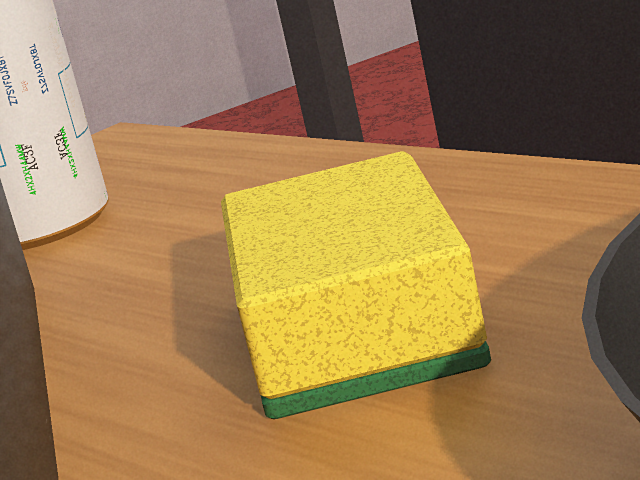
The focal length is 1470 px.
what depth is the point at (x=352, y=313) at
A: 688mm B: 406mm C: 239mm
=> B
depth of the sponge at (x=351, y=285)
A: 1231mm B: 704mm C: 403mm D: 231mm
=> C
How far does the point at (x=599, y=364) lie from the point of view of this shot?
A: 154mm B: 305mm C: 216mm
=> B
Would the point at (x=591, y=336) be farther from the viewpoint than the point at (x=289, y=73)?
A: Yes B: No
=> B
